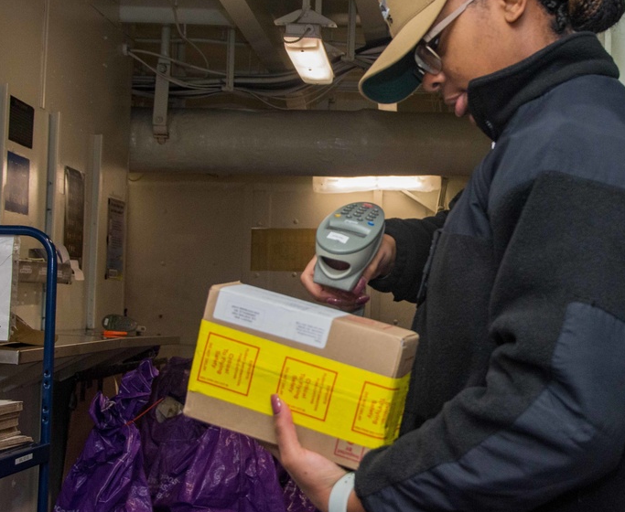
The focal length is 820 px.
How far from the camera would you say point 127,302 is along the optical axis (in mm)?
5940

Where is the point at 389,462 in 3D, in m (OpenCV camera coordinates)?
(0.08, 0.21, 0.85)

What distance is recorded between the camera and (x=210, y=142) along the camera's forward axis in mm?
4599

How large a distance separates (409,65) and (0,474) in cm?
154

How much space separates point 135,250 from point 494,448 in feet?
17.7

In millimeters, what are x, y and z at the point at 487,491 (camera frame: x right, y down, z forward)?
(167, 224, 784)

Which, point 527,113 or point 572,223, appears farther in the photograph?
point 527,113

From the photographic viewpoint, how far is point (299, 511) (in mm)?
3338

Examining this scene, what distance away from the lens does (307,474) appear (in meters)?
0.94

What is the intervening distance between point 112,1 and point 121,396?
7.70ft

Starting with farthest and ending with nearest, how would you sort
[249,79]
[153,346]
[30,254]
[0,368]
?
[249,79] → [153,346] → [30,254] → [0,368]

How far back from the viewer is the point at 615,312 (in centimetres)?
74

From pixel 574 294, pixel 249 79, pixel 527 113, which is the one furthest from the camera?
pixel 249 79

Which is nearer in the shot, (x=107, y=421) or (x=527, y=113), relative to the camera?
(x=527, y=113)

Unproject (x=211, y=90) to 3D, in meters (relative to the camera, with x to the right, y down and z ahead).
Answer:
(-0.58, -0.96, 4.68)

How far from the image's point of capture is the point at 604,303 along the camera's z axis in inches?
28.9

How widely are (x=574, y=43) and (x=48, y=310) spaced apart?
1.91 meters

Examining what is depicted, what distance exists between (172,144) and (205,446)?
2106 millimetres

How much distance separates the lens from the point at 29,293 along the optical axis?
340 centimetres

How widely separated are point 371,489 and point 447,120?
12.8 feet

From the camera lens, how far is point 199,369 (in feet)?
3.37

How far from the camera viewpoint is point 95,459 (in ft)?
9.36

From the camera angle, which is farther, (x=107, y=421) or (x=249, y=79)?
(x=249, y=79)
